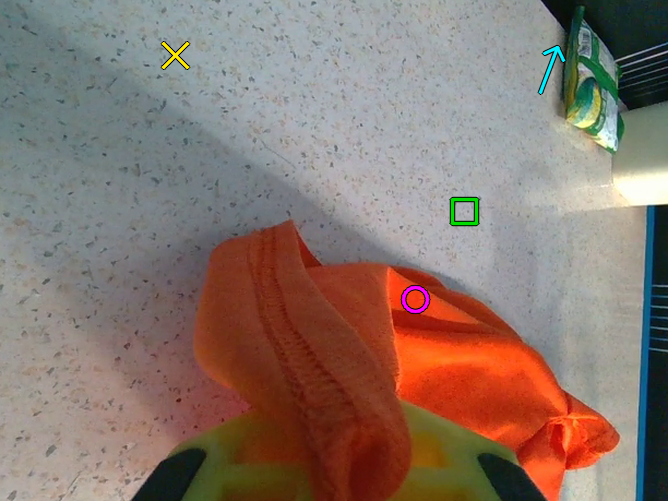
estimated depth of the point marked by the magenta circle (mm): 260
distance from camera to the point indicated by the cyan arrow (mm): 494
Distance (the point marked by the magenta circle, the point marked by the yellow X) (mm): 188
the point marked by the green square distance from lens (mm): 367
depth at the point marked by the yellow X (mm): 211
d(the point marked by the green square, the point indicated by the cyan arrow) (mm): 284
